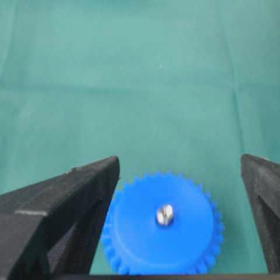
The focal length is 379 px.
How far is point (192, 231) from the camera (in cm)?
26.0
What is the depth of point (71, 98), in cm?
35.4
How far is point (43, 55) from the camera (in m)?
0.37
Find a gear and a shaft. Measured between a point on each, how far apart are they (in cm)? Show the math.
Gear: at (137, 236), depth ≈ 25.5 cm
Shaft: at (164, 215), depth ≈ 26.1 cm
Difference in the image plane ≈ 2.2 cm
Depth difference = 26.1 - 25.5 = 0.6 cm
Total distance = sqrt(difference in the image plane^2 + depth difference^2) = sqrt(2.2^2 + 0.6^2) = 2.3 cm
